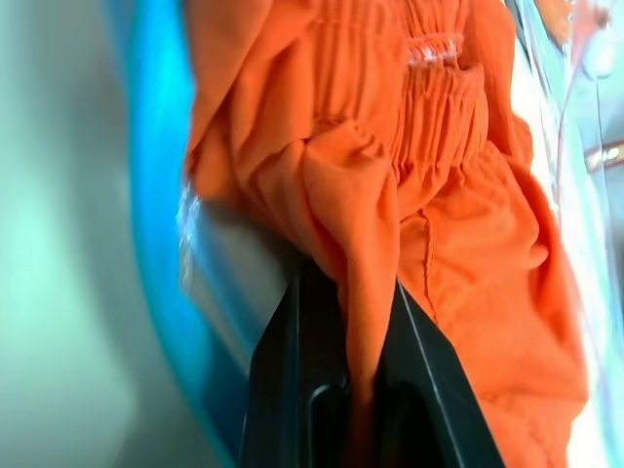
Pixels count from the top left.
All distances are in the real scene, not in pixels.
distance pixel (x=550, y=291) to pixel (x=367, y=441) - 13.7 cm
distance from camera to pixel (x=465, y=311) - 11.7 cm
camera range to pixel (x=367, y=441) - 6.2 cm
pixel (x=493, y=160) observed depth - 13.5 cm
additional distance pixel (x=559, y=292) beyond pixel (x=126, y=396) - 9.6 cm
